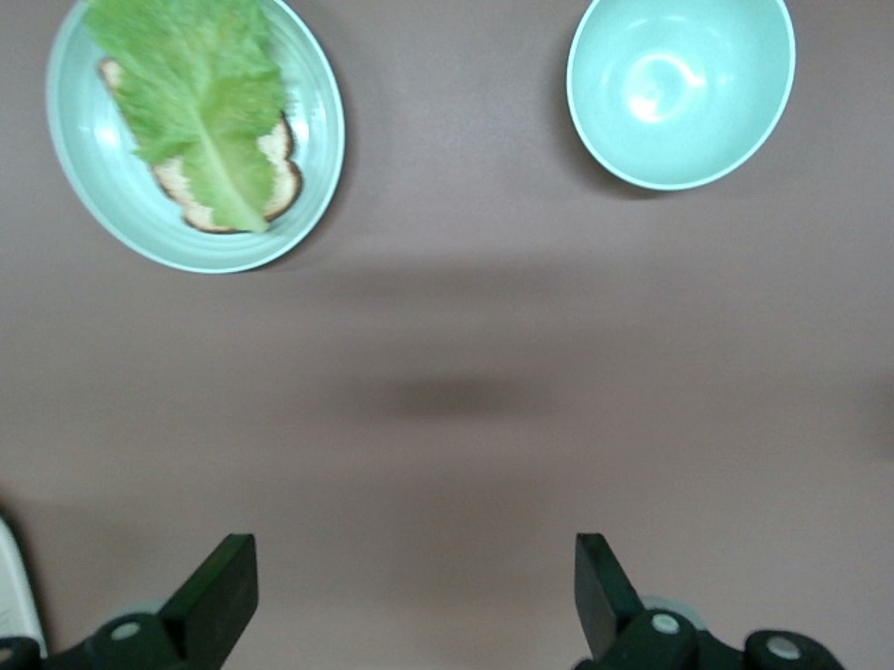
- How far should the hand move laterally to line up with the green plate at (113,182), in centimetres? No need to be exact. Leave out the unit. Use signs: + is left.
= 23
- What forward distance along the tool axis separates the fingertips from the green plate at (113,182), in centimetres? No need to be exact. Leave out the unit.
= 24
